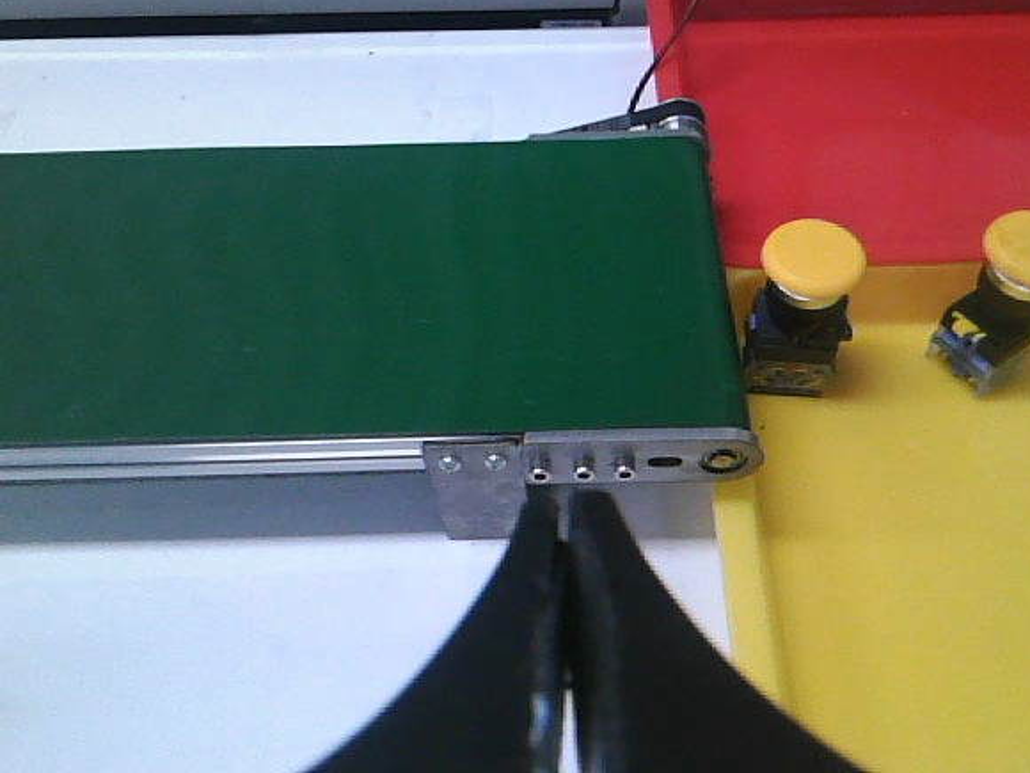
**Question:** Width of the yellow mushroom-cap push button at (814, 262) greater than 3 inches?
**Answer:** no

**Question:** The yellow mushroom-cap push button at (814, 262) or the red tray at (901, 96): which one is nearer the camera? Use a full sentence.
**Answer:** For the yellow mushroom-cap push button at (814, 262) versus the red tray at (901, 96), closer to the camera is the yellow mushroom-cap push button.

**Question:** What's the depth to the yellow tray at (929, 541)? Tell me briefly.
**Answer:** The yellow tray at (929, 541) sits 13.2 inches from the camera.

